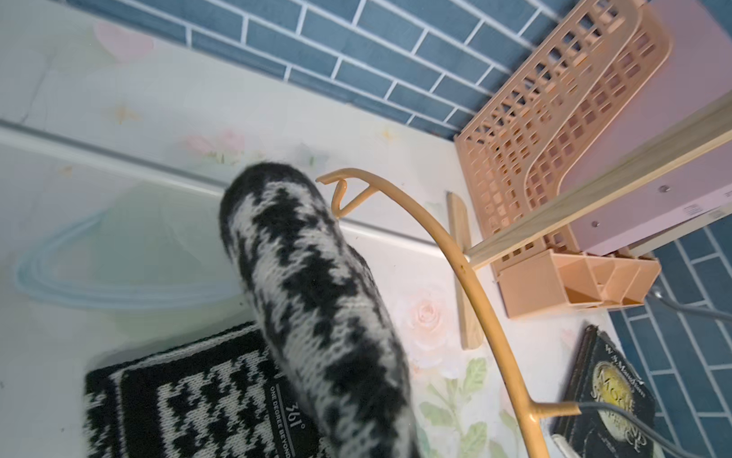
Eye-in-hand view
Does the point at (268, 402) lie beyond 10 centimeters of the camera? Yes.
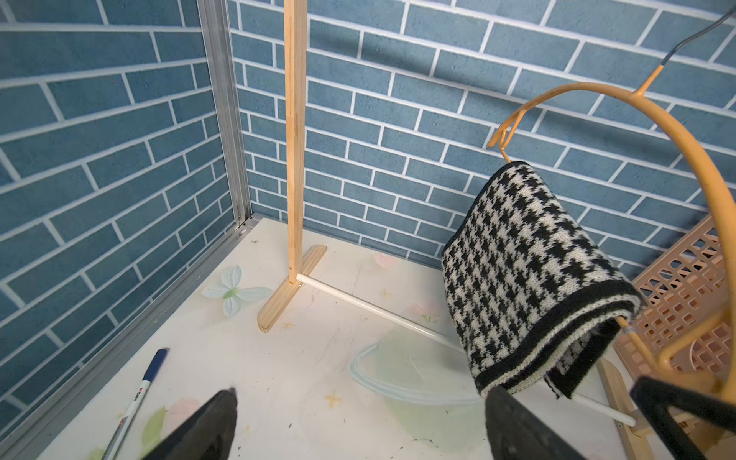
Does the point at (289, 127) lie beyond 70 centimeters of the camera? No.
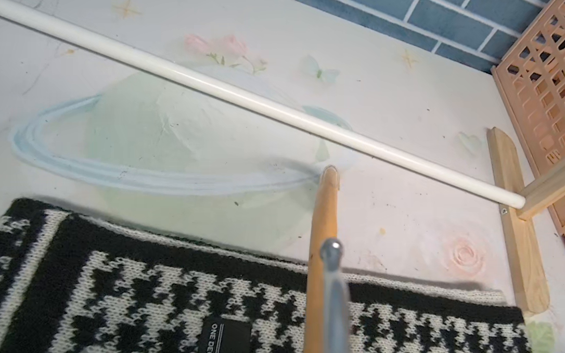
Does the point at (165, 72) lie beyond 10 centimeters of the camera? Yes.
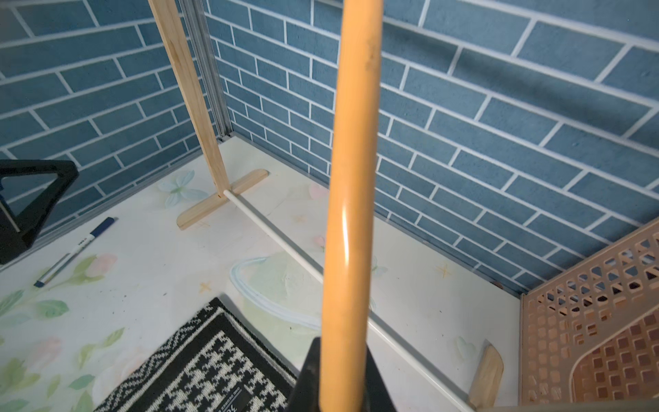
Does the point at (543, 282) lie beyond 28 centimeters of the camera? Yes.
